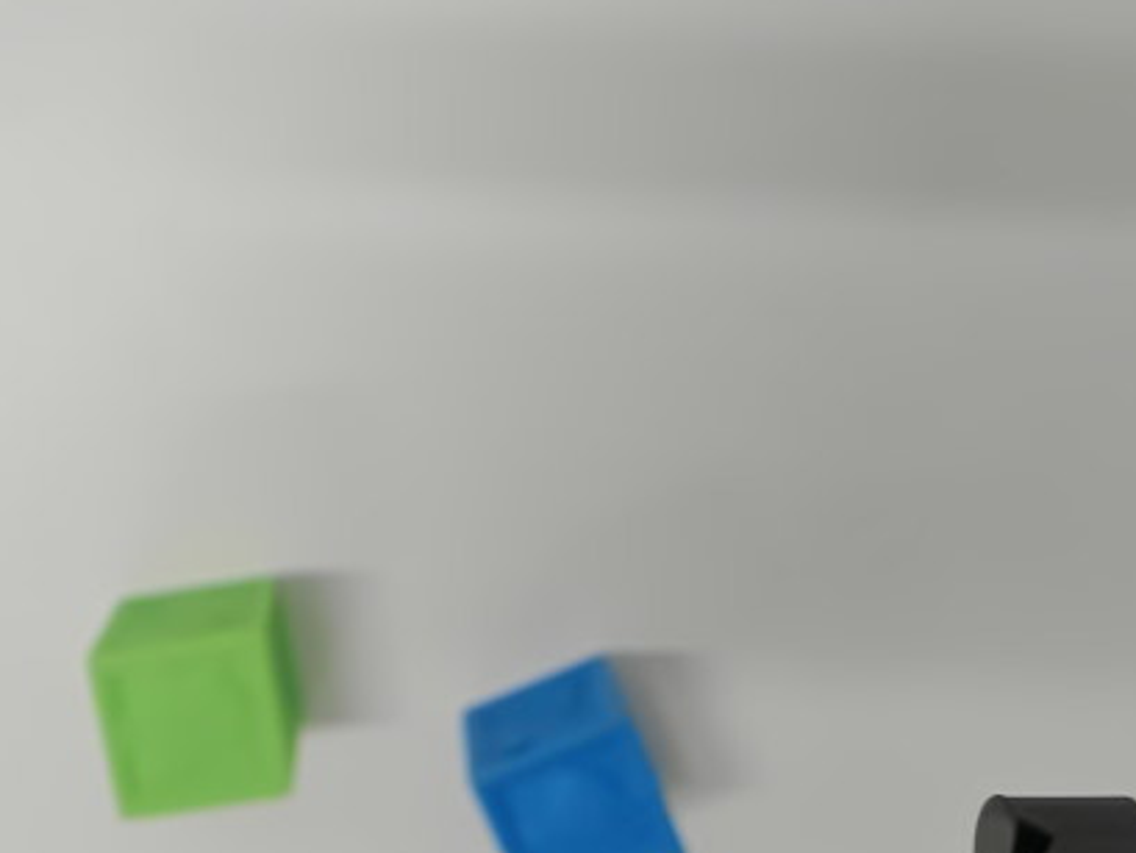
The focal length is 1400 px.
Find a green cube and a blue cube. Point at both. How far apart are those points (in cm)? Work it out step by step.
Green cube: pixel (190, 671), depth ≈ 42.2 cm
Blue cube: pixel (568, 784), depth ≈ 44.0 cm
Offset across the image ≈ 12.1 cm
Depth offset = 44.0 − 42.2 = 1.8 cm
Distance = √(offset across the image² + depth offset²) = √(12.1² + 1.8²) = 12.2 cm
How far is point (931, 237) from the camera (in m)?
0.45
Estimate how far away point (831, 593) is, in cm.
47.9
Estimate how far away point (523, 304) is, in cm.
45.4
